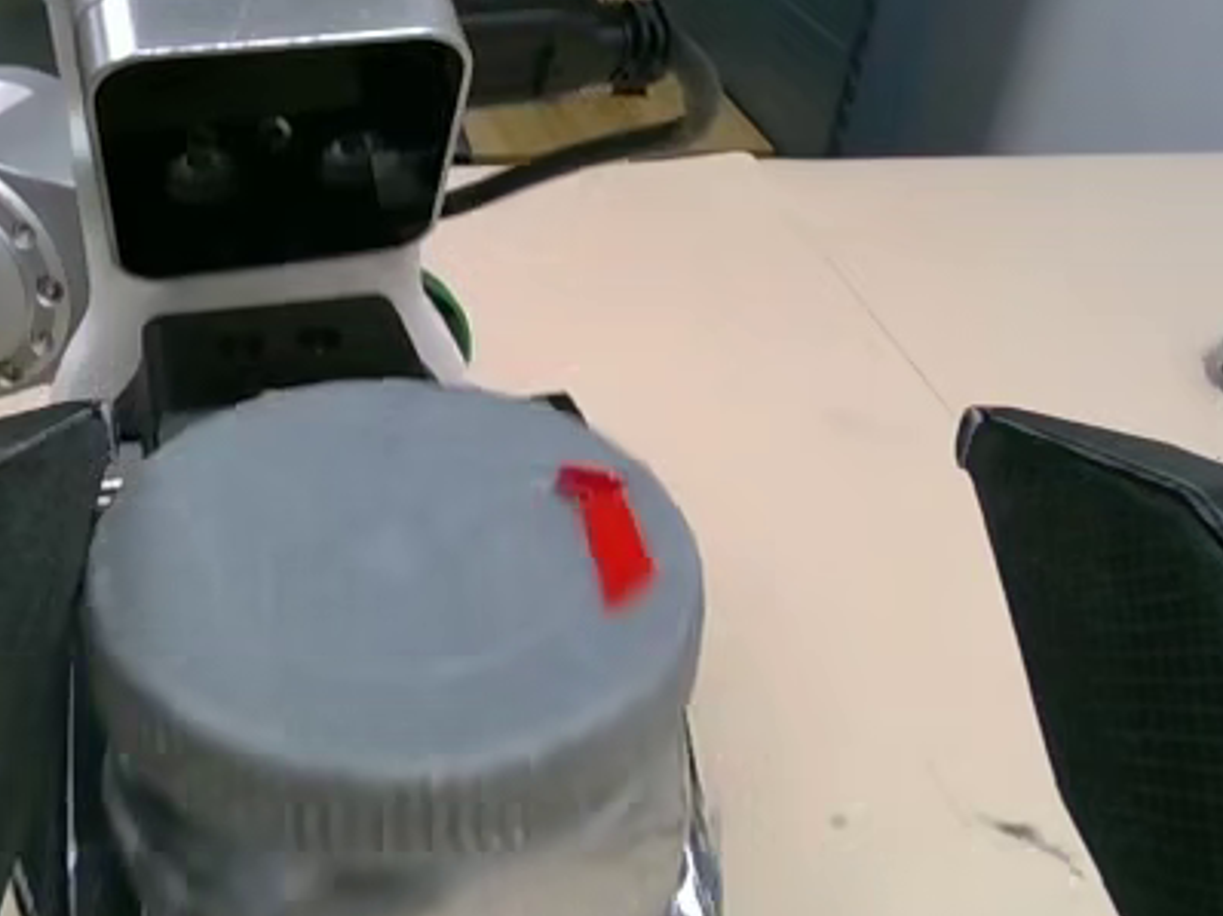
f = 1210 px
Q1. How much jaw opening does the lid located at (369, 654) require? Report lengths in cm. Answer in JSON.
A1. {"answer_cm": 4.3}

